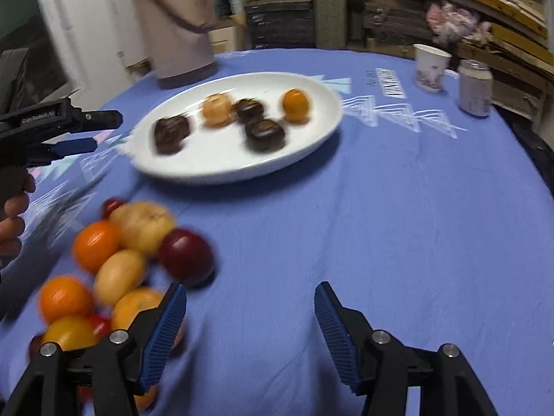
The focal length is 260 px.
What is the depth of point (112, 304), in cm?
14.6
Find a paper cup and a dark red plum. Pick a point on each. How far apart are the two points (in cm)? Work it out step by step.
Paper cup: at (431, 67), depth ≈ 30.5 cm
Dark red plum: at (186, 256), depth ≈ 15.6 cm
Gap in the image plane ≈ 47.5 cm
Depth gap = 30.5 - 15.6 = 14.9 cm
Total distance = √(gap in the image plane² + depth gap²) = √(47.5² + 14.9²) = 49.8 cm
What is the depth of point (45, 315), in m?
0.129
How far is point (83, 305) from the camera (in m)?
0.146
